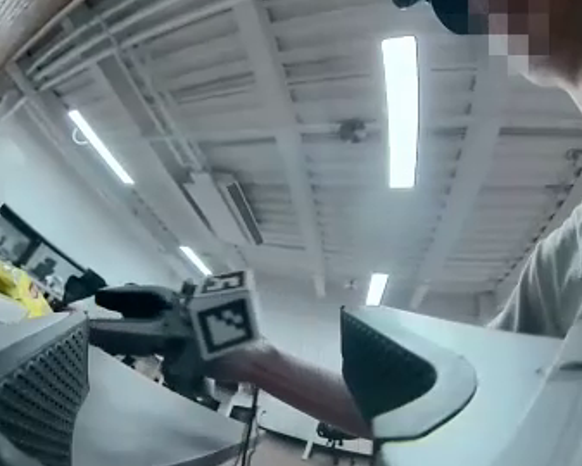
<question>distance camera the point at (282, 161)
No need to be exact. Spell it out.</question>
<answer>two hundred eighty-seven centimetres</answer>
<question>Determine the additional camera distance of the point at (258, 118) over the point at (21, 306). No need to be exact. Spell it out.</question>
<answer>two hundred sixteen centimetres</answer>
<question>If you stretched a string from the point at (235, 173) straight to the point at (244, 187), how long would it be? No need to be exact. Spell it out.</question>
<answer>twenty-five centimetres</answer>
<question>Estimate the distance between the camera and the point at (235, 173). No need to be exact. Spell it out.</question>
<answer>three hundred eighteen centimetres</answer>
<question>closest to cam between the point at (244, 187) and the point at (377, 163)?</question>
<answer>the point at (377, 163)</answer>
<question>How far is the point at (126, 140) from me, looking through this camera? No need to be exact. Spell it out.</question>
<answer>two hundred ninety-five centimetres</answer>
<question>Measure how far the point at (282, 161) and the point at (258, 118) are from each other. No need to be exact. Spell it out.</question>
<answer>sixty centimetres</answer>
